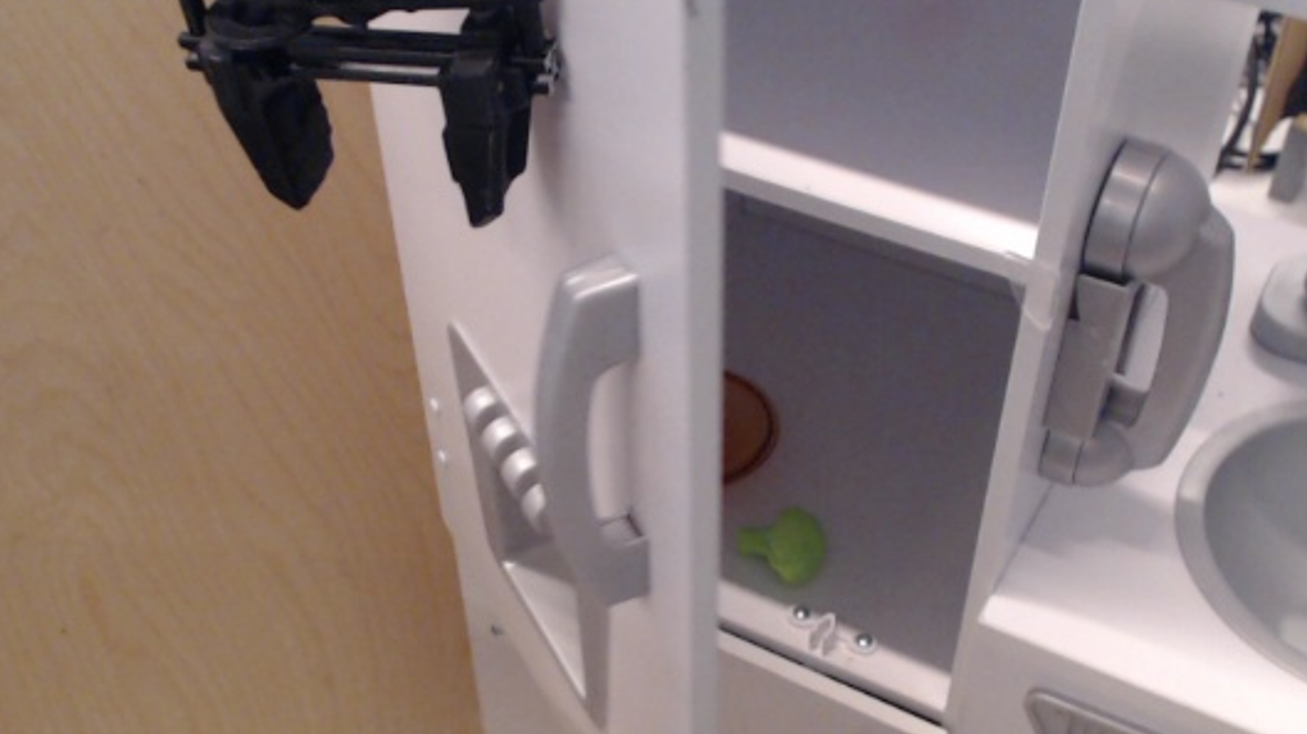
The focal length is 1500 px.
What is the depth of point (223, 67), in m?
0.382
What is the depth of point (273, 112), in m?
0.394
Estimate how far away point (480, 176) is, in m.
0.388
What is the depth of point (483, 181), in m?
0.390
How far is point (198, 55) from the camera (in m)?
0.393
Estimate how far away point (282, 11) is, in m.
0.394
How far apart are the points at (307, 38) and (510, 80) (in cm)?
5.6
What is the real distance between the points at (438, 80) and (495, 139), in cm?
2.0
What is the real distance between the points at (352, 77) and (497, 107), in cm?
4.3
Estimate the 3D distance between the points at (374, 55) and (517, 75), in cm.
3.8
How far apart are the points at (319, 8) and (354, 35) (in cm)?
2.3
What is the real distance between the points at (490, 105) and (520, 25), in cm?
2.0
